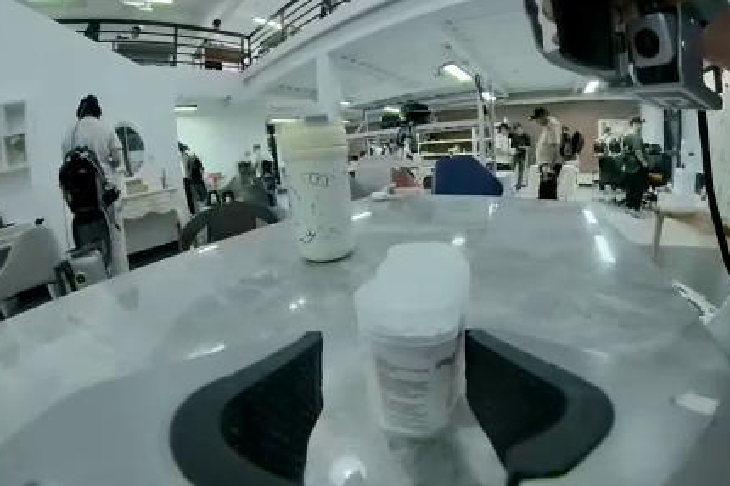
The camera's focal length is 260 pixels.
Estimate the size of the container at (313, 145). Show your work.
Actual size ≈ 18.4 cm
Edges: (310, 118), (328, 261)
Size in pixels = √((328 − 310)² + (261 − 118)²) = 144 px
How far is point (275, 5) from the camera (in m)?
5.782
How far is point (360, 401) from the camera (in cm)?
14.0
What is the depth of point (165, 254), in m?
2.426
